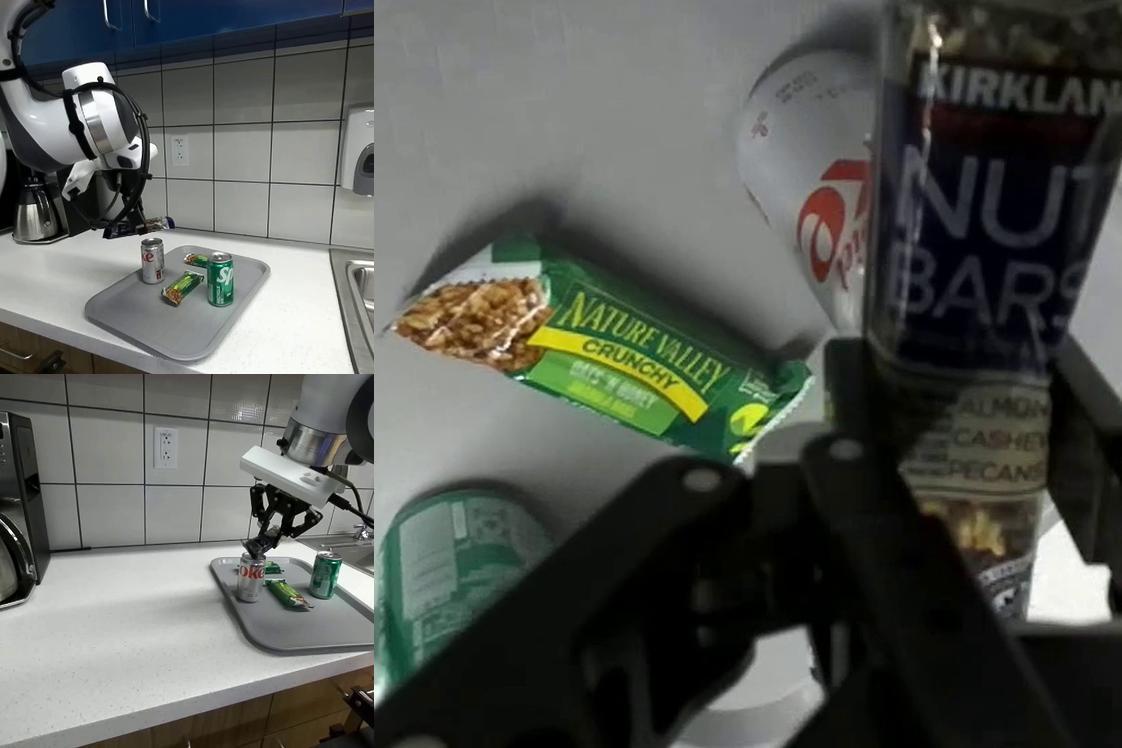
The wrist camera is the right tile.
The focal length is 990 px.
[INFO] the green Nature Valley bar at 616,351 - width: 44 mm
[INFO] the green Nature Valley bar at 616,351 observed depth: 304 mm
[INFO] estimated 3D distance, the dark-blue-ended Kirkland nut bar at 1003,185 to the green Nature Valley bar at 616,351: 194 mm
